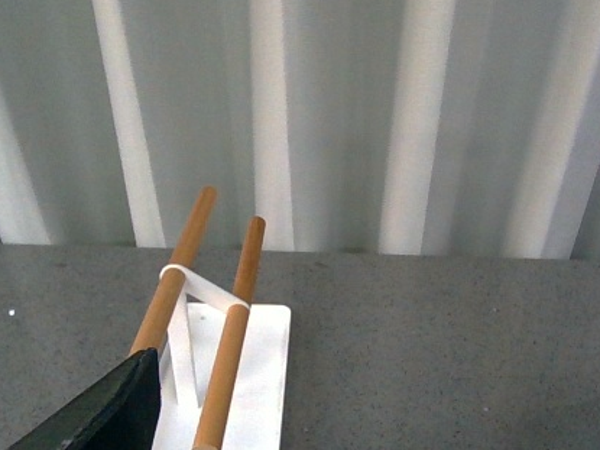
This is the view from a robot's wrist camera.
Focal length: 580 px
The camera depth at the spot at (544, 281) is 24.9 in.
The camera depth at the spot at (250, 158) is 25.8 in.
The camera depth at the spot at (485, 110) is 23.8 in.
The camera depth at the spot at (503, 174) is 25.8 in.
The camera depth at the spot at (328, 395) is 18.9 in.
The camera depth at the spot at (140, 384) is 3.6 in.
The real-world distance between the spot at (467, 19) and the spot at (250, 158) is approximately 10.6 in.
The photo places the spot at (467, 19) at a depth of 21.4 in.
